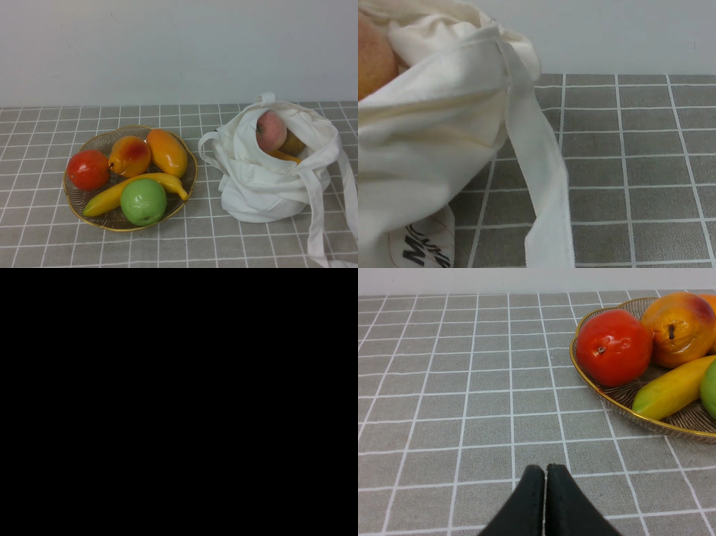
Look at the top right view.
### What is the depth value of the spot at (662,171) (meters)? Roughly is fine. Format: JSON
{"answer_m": 0.40}

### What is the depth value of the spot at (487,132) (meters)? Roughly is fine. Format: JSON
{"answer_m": 0.32}

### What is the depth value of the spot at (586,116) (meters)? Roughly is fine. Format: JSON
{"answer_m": 0.47}

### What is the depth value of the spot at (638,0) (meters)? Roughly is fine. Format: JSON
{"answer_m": 0.51}

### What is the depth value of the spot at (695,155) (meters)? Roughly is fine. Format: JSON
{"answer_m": 0.42}

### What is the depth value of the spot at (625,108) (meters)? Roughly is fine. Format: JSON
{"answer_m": 0.48}

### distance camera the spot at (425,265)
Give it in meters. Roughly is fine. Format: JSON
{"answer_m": 0.31}

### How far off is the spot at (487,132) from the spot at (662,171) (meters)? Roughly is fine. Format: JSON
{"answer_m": 0.14}

